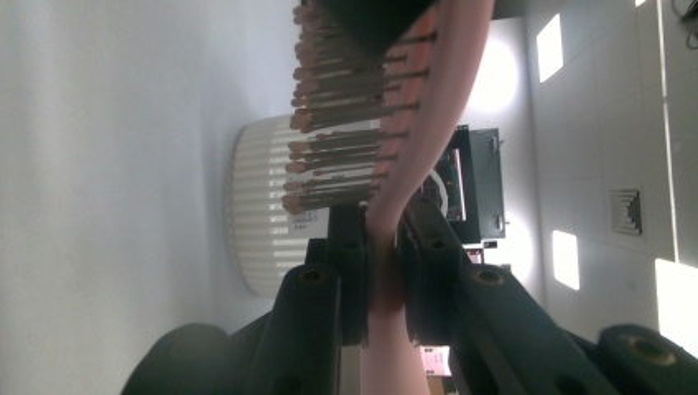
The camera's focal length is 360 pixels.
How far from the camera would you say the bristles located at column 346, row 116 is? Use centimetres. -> Approximately 8.2 centimetres
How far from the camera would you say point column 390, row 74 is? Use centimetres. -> Approximately 7.4 centimetres
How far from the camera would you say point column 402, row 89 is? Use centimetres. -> Approximately 7.2 centimetres
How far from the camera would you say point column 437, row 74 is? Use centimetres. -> Approximately 6.5 centimetres
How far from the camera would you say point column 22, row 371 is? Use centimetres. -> Approximately 11.2 centimetres
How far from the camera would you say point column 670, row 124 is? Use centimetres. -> Approximately 212.9 centimetres
